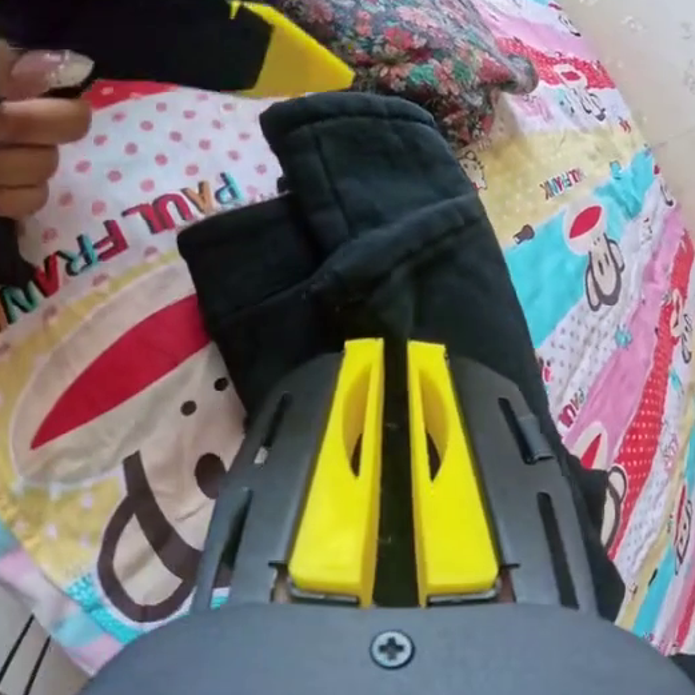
### Taking depth into account, what's the distance between the surface at (575, 100) and the surface at (72, 504)? Use centimeters. Round it. Leave out the unit.
100

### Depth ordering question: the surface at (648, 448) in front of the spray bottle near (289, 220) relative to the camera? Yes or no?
not in view

### what is distance between the patterned bedsheet near (111, 350) and the surface at (602, 311)
Use centimeters. Round it. Leave out the unit.
59

